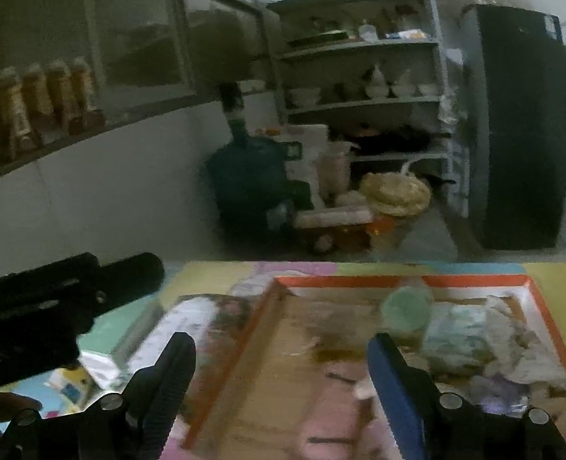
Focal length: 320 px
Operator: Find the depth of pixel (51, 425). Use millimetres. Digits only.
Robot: 58
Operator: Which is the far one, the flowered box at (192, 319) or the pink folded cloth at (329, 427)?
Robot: flowered box
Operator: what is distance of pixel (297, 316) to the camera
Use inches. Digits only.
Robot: 13.3
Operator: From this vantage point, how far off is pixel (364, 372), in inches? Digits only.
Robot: 9.0
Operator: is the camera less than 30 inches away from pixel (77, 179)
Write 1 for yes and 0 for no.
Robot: 1
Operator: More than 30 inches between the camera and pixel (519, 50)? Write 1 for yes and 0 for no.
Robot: 1
